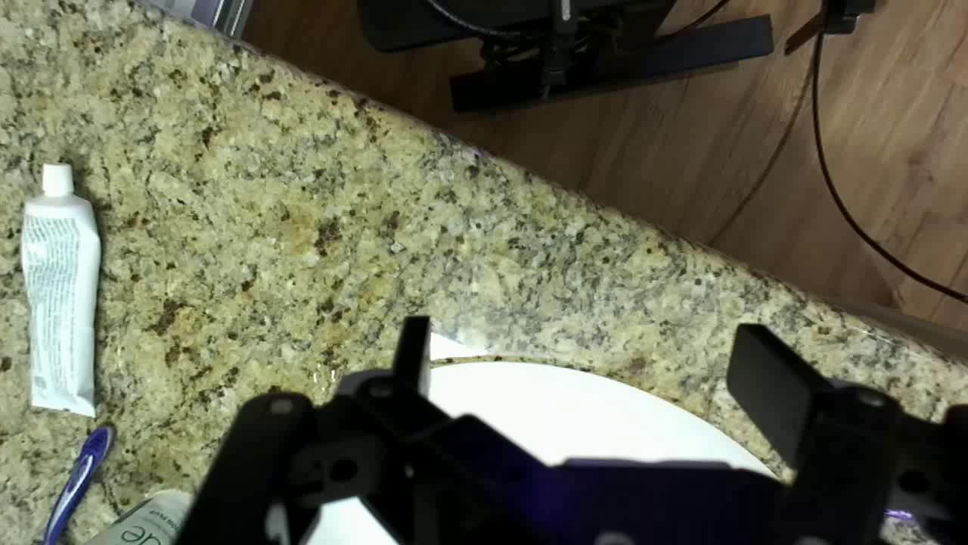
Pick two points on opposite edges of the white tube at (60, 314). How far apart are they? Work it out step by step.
Physical size ~ 16.7 cm
Endpoints: (60, 164), (60, 409)
Size in the image = 409 - 164 = 245 px
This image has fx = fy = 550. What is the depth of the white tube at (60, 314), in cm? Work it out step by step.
Depth = focal length * physical size / size in the image = 550 * 16.7 / 245 = 37.5 cm
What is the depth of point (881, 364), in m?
0.335
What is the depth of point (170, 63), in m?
0.363
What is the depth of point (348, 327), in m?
0.369
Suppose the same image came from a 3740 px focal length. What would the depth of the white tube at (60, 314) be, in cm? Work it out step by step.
Depth = focal length * physical size / size in the image = 3740 * 16.7 / 245 = 254.9 cm
